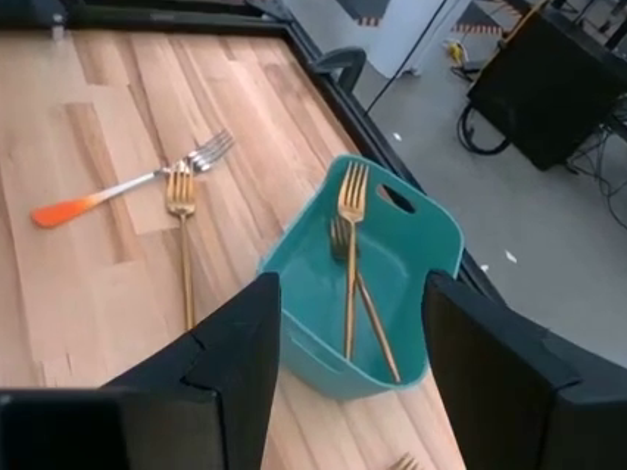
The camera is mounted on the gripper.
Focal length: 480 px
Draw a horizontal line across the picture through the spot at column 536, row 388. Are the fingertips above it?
yes
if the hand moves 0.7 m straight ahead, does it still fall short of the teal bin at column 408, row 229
no
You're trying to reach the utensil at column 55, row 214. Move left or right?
left
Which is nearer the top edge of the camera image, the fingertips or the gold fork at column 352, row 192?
the gold fork at column 352, row 192
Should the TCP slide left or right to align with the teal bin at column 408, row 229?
right
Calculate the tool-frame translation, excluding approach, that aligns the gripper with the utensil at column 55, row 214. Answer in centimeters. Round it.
23 cm left, 9 cm down
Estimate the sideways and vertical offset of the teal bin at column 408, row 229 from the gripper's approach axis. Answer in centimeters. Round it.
9 cm right, 13 cm down
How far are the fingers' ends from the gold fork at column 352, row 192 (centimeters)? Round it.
approx. 36 cm
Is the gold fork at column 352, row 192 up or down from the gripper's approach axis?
down
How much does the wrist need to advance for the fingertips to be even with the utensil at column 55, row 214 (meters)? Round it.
approx. 0.28 m
